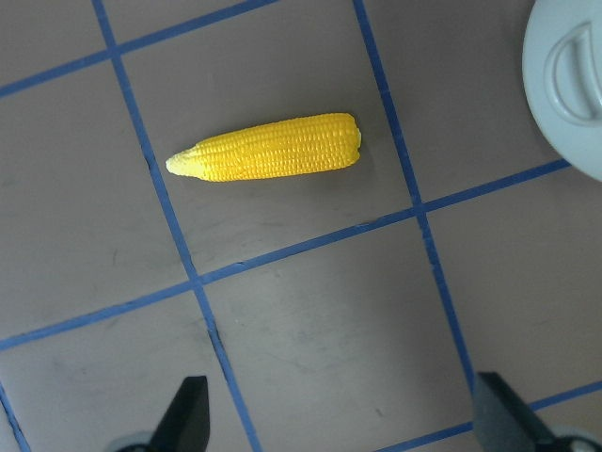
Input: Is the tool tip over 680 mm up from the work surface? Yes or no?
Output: No
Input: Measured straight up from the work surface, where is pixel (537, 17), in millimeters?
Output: 45 mm
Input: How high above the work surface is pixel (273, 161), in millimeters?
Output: 42 mm
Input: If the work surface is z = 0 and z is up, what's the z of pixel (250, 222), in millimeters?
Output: 0 mm
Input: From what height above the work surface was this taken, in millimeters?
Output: 434 mm
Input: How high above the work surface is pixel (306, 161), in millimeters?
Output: 40 mm
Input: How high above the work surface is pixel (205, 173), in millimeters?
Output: 33 mm
